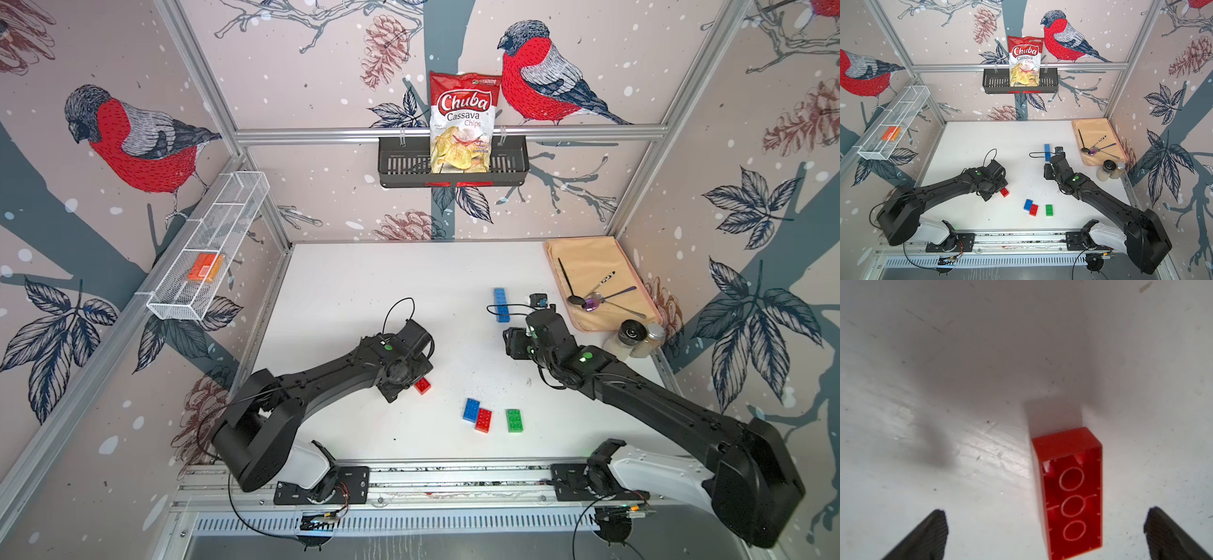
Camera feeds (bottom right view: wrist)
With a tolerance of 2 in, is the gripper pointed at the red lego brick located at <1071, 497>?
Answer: yep
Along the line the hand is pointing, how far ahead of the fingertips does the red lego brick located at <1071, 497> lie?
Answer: Around 1.7 cm to go.
